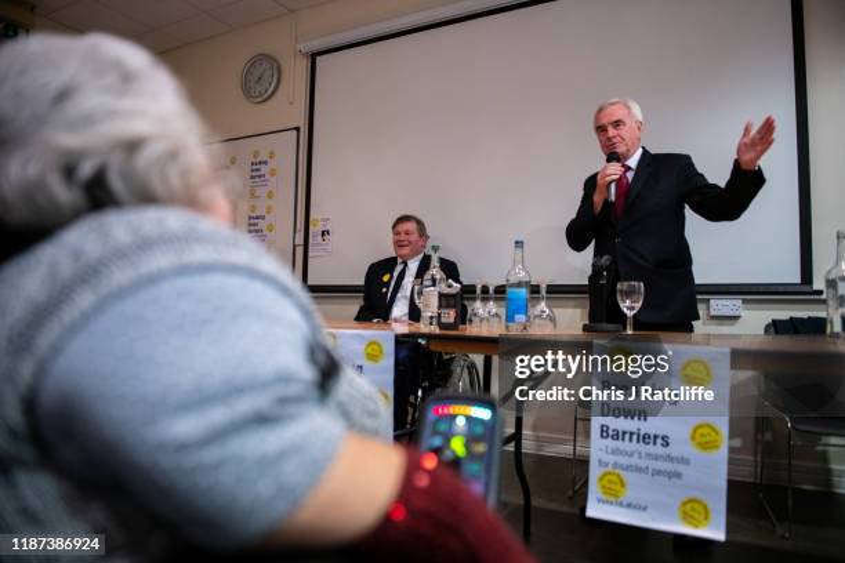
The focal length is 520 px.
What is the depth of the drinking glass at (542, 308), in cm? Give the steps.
Edges: (545, 281), (542, 332)
Actual span ≈ 19.2 cm
Span in pixels = √((545 − 542)² + (332 − 281)²) = 51 px
Depth = focal length × actual span ÷ span in pixels = 520 × 19.2 ÷ 51 = 195.8 cm
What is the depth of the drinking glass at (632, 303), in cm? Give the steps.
Edges: (630, 280), (630, 333)
Actual span ≈ 15.3 cm
Span in pixels = 333 − 280 = 53 px
Depth = focal length × actual span ÷ span in pixels = 520 × 15.3 ÷ 53 = 150.1 cm
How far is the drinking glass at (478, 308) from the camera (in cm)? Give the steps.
Edges: (477, 282), (477, 328)
Actual span ≈ 18.2 cm
Span in pixels = 328 − 282 = 46 px
Depth = focal length × actual span ÷ span in pixels = 520 × 18.2 ÷ 46 = 205.7 cm
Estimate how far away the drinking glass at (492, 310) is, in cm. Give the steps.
Edges: (493, 285), (493, 330)
Actual span ≈ 17.8 cm
Span in pixels = 330 − 285 = 45 px
Depth = focal length × actual span ÷ span in pixels = 520 × 17.8 ÷ 45 = 205.7 cm
